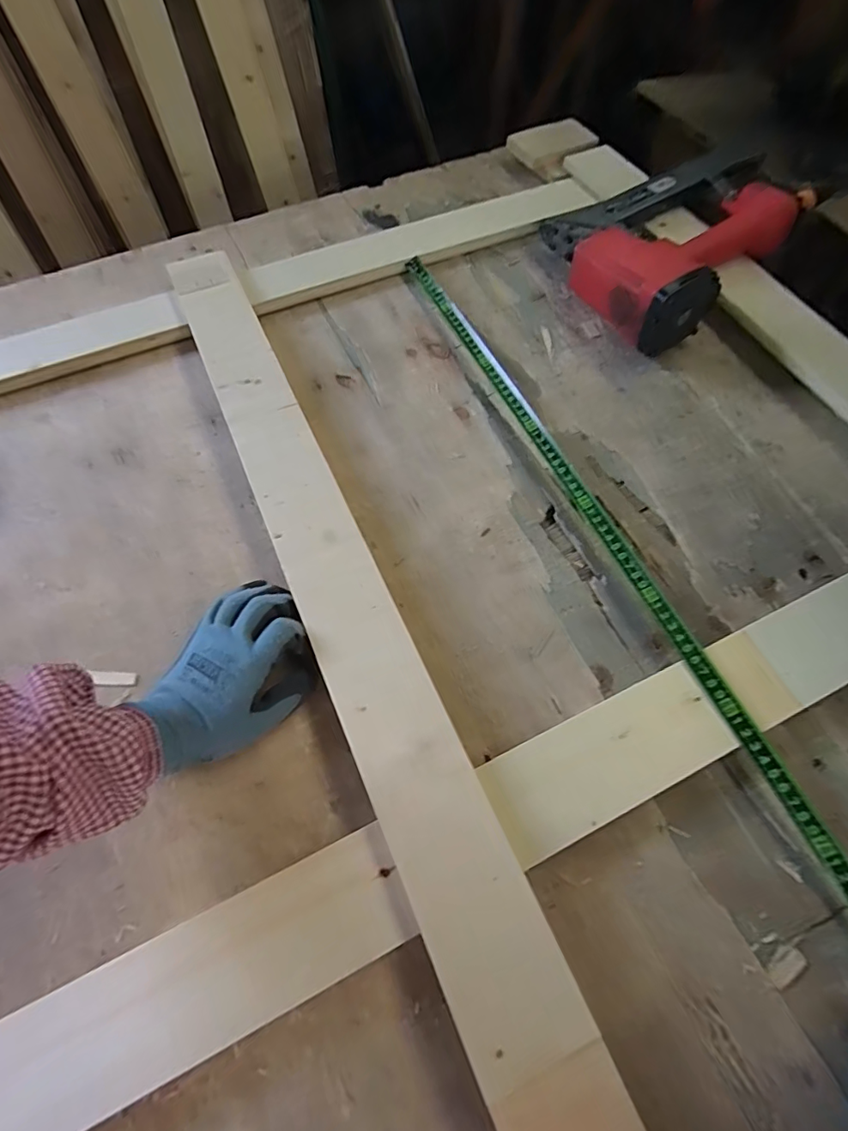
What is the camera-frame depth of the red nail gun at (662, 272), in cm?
59.0
